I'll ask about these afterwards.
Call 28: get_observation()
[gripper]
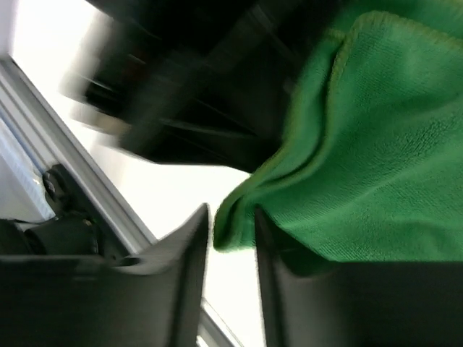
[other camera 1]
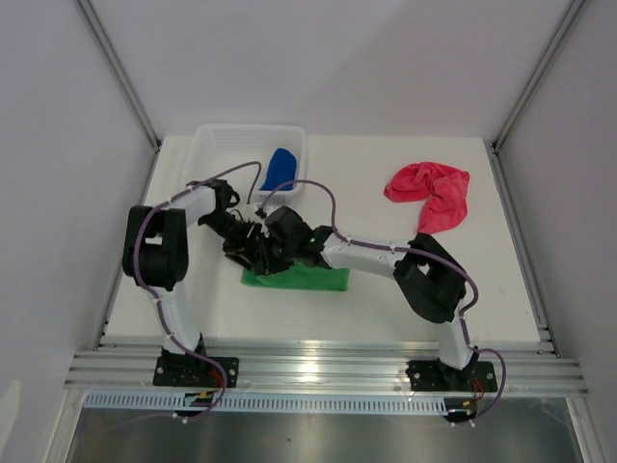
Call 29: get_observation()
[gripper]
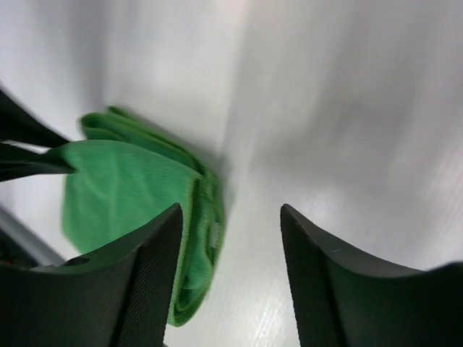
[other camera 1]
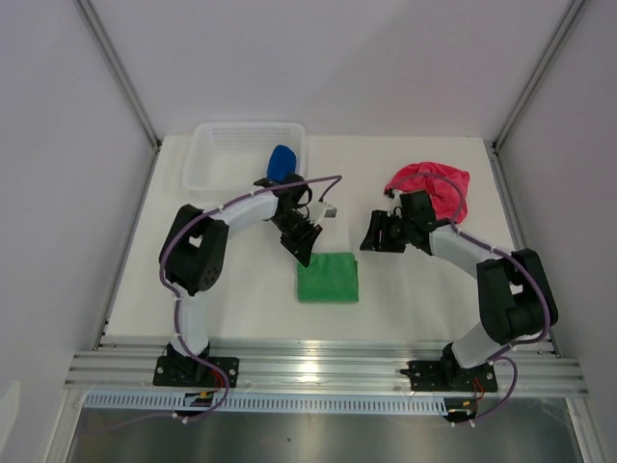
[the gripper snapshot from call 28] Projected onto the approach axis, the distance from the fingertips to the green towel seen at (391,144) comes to 1.0 in.
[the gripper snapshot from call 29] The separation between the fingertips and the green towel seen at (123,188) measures 4.3 in.
